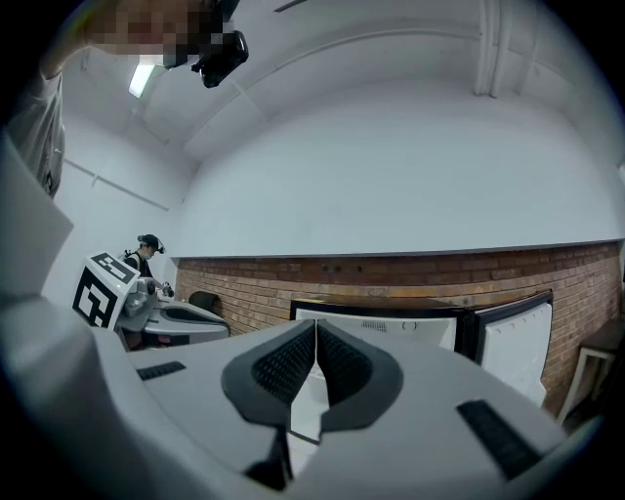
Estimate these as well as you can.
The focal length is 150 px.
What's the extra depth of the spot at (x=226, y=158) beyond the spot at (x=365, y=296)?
81.1 centimeters
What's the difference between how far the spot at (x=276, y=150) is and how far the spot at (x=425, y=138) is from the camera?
46.8 centimeters
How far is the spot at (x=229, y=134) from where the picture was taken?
154.6 centimeters
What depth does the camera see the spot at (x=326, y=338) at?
8.8 centimeters
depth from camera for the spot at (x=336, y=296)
74.5 centimeters
